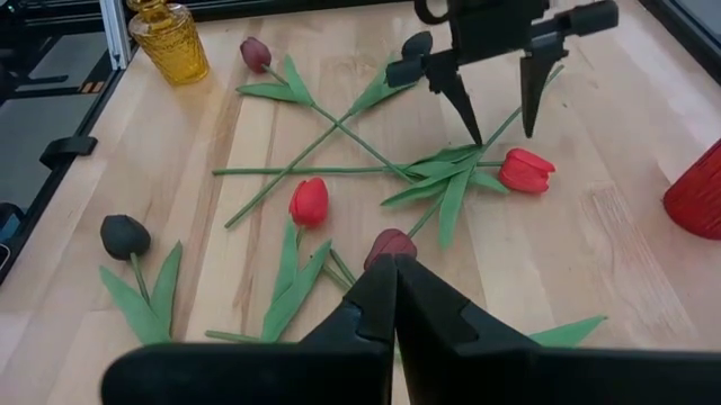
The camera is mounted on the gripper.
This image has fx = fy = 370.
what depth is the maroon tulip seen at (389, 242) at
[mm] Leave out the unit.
286
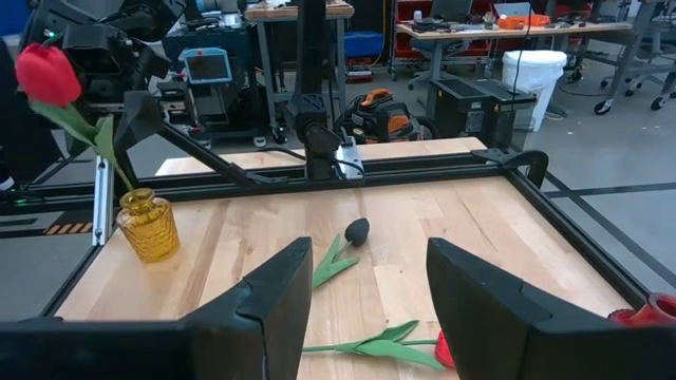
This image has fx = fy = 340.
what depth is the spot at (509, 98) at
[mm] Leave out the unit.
2062
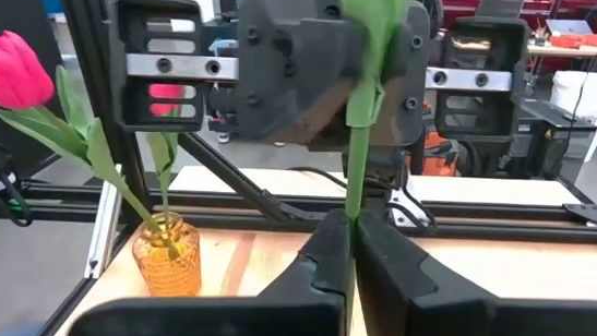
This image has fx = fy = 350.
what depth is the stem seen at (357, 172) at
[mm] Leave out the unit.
99
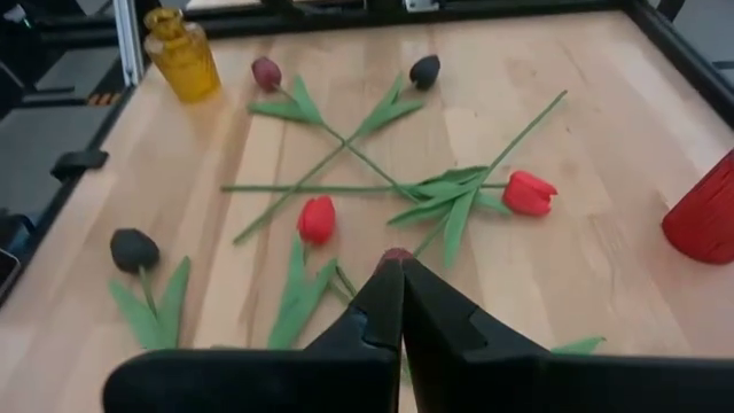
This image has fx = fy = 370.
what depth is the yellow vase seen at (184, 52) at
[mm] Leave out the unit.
449
